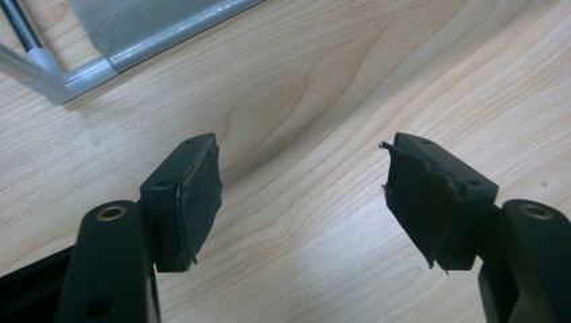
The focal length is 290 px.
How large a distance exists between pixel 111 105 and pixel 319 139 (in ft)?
0.385

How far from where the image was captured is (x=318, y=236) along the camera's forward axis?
16.4cm

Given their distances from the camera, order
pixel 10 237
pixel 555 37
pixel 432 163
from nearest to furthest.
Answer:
pixel 432 163 → pixel 10 237 → pixel 555 37

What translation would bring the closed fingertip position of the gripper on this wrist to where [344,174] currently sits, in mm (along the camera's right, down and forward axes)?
(29, 12, 61)

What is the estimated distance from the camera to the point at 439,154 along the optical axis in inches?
3.58

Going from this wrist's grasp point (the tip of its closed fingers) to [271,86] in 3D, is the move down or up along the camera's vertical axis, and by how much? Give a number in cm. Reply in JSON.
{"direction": "up", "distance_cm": 3.9}

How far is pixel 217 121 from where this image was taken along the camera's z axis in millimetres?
164

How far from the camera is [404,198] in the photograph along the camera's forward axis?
0.098 m

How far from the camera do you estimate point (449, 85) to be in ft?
0.592

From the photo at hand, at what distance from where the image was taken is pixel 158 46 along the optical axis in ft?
0.520

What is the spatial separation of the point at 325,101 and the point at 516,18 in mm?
142

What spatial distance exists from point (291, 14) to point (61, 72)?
12.9cm

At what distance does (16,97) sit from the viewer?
155 mm

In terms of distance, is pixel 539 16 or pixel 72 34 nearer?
pixel 72 34

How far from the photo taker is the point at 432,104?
17.8 cm

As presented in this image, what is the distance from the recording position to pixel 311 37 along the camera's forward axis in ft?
0.572

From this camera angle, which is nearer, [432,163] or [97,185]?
[432,163]

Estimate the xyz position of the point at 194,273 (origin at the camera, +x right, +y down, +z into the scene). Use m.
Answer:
(-0.049, 0.060, 0.156)

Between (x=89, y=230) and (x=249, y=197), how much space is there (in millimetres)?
100

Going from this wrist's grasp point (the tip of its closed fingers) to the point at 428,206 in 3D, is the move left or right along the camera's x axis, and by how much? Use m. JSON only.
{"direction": "right", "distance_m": 0.037}

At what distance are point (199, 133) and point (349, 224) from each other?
0.098 metres

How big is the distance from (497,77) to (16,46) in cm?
27.9

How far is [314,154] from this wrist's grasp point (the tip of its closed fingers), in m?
0.061

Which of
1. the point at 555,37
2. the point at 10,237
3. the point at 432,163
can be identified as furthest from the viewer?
the point at 555,37

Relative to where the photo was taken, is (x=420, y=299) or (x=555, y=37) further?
(x=555, y=37)

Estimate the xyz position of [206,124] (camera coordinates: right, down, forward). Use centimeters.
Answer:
(-4.4, -2.1, 16.4)

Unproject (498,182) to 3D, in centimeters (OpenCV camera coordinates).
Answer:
(13.1, 1.3, 17.8)
